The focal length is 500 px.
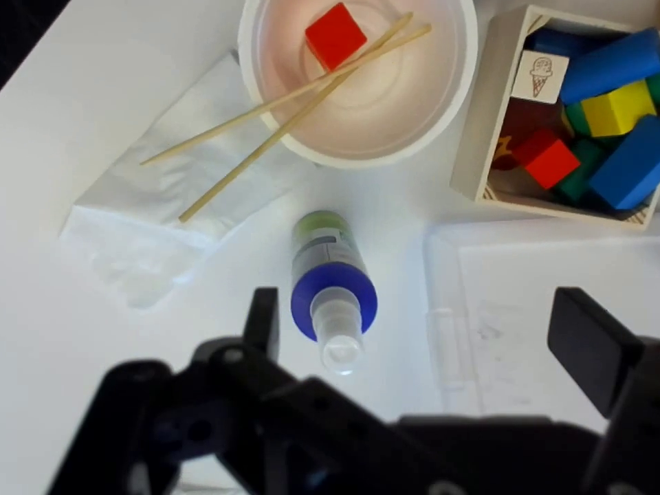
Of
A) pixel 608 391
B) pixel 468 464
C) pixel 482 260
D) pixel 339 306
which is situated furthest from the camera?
pixel 482 260

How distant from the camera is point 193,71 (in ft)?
1.221

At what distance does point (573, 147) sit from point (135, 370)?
0.387m

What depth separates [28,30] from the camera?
100.0cm

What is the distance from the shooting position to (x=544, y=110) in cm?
38.9

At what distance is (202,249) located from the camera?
413 millimetres

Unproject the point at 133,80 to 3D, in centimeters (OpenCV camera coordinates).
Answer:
(-14.5, -12.4, 37.1)

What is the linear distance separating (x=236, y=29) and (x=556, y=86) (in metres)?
0.231

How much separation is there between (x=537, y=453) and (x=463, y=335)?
33.4cm

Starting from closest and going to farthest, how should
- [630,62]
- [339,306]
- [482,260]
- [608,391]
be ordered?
[608,391] < [339,306] < [630,62] < [482,260]

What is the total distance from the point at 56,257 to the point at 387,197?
0.275 meters

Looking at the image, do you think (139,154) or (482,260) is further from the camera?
(482,260)

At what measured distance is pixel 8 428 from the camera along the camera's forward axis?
45.5 centimetres

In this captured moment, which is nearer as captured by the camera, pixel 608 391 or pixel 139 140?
pixel 608 391

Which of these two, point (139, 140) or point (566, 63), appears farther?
point (139, 140)

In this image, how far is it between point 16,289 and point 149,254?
117 mm

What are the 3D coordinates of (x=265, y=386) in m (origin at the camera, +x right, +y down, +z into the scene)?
(-0.013, 0.028, 0.100)

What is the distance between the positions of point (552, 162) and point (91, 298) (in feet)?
1.259

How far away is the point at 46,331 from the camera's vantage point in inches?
16.82

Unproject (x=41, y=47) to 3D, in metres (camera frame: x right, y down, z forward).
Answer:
(-0.208, -0.144, 0.359)

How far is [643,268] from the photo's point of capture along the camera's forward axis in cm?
44.2

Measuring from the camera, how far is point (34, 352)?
1.420 ft

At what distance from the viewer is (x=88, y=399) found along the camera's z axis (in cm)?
45.1
